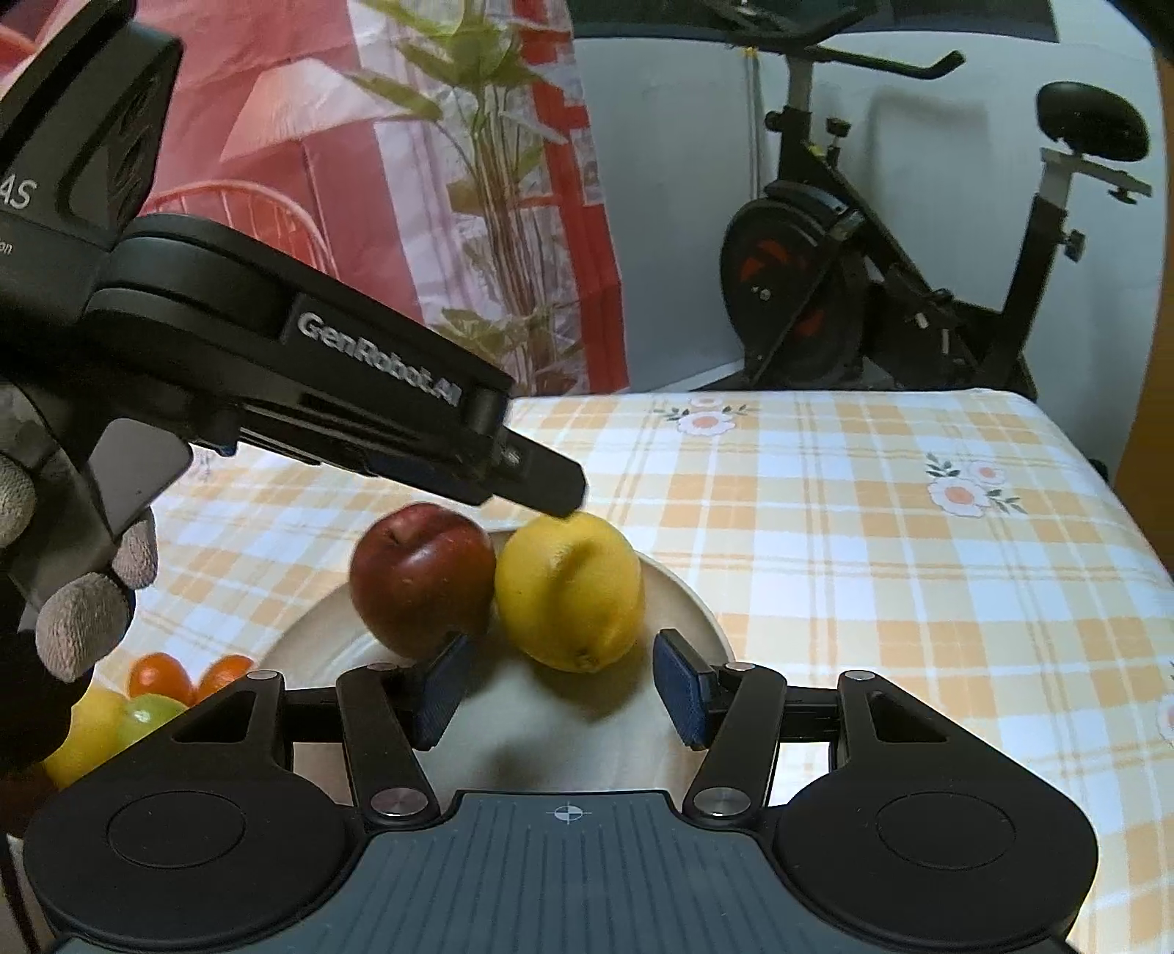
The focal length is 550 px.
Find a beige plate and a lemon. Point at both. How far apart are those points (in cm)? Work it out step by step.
Beige plate: at (532, 726), depth ≈ 18.8 cm
Lemon: at (569, 584), depth ≈ 17.9 cm
Gap in the image plane ≈ 5.5 cm
Depth gap = 18.8 - 17.9 = 0.9 cm
Total distance = √(gap in the image plane² + depth gap²) = √(5.5² + 0.9²) = 5.6 cm
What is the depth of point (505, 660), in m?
0.214
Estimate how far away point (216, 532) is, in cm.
35.7
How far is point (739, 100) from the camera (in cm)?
111.7
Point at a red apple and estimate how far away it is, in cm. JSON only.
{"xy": [422, 568], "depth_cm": 18.9}
